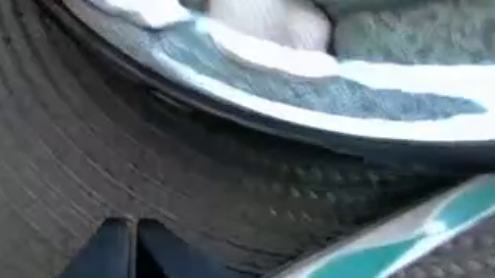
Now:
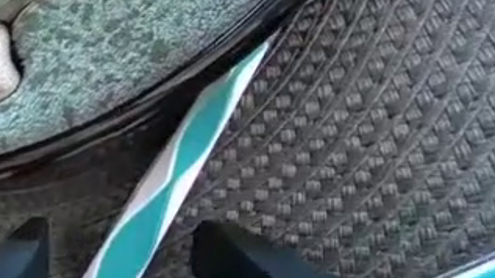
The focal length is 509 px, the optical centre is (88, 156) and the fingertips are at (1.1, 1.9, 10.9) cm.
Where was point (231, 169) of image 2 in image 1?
[459, 255]
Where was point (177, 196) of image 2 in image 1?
[409, 254]
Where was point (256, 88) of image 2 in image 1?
out of view
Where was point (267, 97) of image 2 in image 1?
out of view
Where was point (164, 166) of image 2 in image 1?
[414, 220]
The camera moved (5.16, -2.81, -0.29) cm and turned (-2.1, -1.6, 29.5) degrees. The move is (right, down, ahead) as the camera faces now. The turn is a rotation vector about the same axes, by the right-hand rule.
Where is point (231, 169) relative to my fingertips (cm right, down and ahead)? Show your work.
In image 1: (459, 255)
Lens distortion: small
Corrected for the turn = (459, 255) rotated by (2.1, 1.6, -29.5) degrees = (477, 36)
Disparity in x = 477 - 231 = 246 px
Pixels from centre = 477 - 88 = 389 px
Depth = (focal length * move right - pixels from centre * move ahead) / disparity = (509 * 5.16 - 389 * (-0.29)) / 246 = (2626.44 - (-112.81)) / 246 = 2739.25 / 246 = 11.1 cm
Right of the camera = (x - centre x) * depth / focal length = (231 - 88) * 11.1 / 509 = 3.1 cm
Down from the camera = (y - centre y) * depth / focal length = (169 - 156) * 11.1 / 509 = 0.3 cm
From the fingertips = (right, down, depth) - fingertips = (3.1, 0.3, 11.1) - (1.1, 1.9, 10.9) = (2.0, -1.6, 0.2) cm
Between the fingers? maybe
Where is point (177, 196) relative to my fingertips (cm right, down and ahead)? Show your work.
In image 1: (409, 254)
Lens distortion: small
Corrected for the turn = (409, 254) rotated by (2.1, 1.6, -29.5) degrees = (431, 60)
Disparity in x = 431 - 177 = 254 px
Pixels from centre = 431 - 88 = 343 px
Depth = (focal length * move right - pixels from centre * move ahead) / disparity = (509 * 5.16 - 343 * (-0.29)) / 254 = (2626.44 - (-99.47)) / 254 = 2725.91 / 254 = 10.7 cm
Right of the camera = (x - centre x) * depth / focal length = (177 - 88) * 10.7 / 509 = 1.9 cm
Down from the camera = (y - centre y) * depth / focal length = (196 - 156) * 10.7 / 509 = 0.8 cm
From the fingertips = (right, down, depth) - fingertips = (1.9, 0.8, 10.7) - (1.1, 1.9, 10.9) = (0.8, -1.1, -0.2) cm
Between the fingers? maybe
